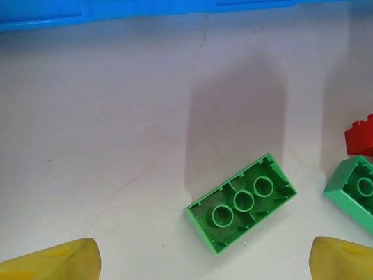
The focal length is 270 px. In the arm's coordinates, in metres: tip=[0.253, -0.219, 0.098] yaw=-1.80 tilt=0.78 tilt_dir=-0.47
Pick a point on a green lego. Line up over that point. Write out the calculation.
Green lego: at (241, 203)
Where the gripper would land: (175, 245)
Gap right in the picture ~ 0.039 m
Gap up in the picture ~ 0.025 m
Picture right, in the arm's axes = (cos(yaw), sin(yaw)) = (cos(-1.80), sin(-1.80)) = (-0.227, -0.974)
Picture up, in the arm's axes = (-sin(yaw), cos(yaw)) = (0.974, -0.227)
Move = gap right * picture right + gap up * picture up = 0.039 * (-0.227, -0.974) + 0.025 * (0.974, -0.227) = (0.015, -0.044) m
Goal = tip + move = (0.253, -0.219) + (0.015, -0.044) = (0.268, -0.263) m
Length of the move = sqrt(0.015**2 + (-0.044)**2) = 0.046 m
Lined up already (within 0.02 m)? 0.046 >= 0.02, so no
